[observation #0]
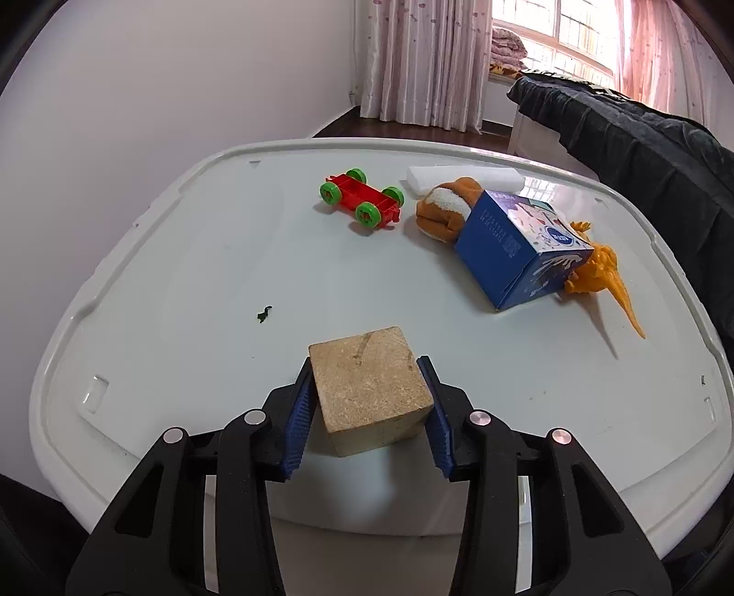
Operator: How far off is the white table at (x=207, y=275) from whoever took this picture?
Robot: 17.2 cm
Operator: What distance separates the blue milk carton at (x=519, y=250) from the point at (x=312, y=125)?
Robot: 131.3 cm
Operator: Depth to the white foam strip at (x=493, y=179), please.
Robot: 23.4 cm
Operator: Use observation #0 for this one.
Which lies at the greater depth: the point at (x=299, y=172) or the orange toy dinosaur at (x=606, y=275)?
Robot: The point at (x=299, y=172)
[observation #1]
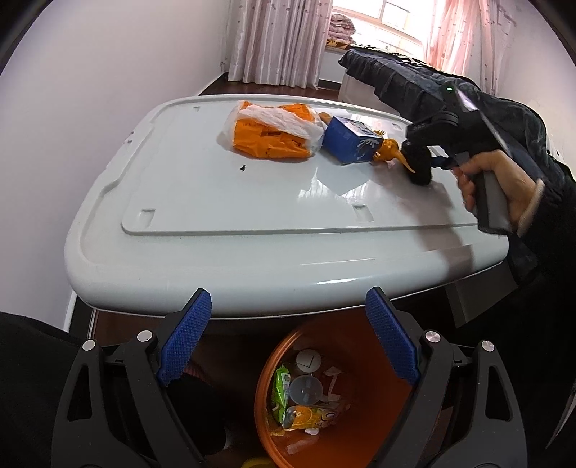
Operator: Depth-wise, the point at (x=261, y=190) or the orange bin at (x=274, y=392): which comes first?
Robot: The point at (x=261, y=190)
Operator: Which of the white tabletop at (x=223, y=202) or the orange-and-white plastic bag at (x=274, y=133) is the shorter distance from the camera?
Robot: The white tabletop
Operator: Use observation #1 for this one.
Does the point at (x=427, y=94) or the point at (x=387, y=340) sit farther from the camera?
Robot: The point at (x=427, y=94)
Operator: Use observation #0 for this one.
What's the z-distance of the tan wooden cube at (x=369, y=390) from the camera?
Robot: 8.6 cm
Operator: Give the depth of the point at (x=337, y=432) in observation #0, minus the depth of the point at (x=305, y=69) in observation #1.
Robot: -149.1 cm
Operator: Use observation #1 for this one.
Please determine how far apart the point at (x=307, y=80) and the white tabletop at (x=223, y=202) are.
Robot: 202.4 cm
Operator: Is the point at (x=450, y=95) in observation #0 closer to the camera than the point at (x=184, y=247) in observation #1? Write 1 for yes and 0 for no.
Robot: 0
